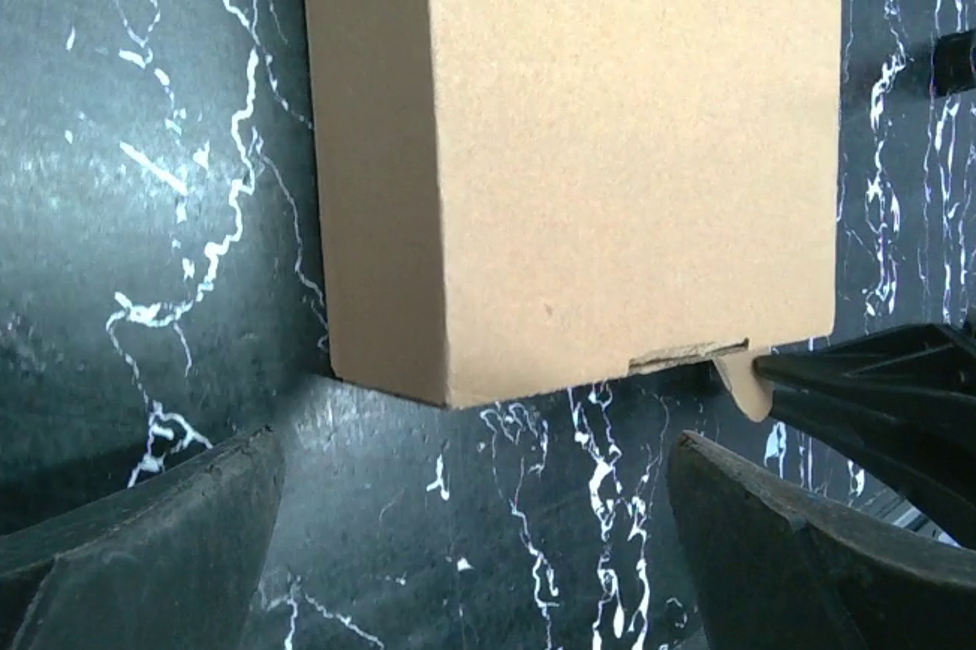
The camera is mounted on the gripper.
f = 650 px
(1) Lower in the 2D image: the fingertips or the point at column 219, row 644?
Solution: the point at column 219, row 644
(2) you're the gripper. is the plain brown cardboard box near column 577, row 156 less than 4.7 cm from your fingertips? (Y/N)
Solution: N
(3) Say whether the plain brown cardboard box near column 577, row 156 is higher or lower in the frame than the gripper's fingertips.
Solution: higher
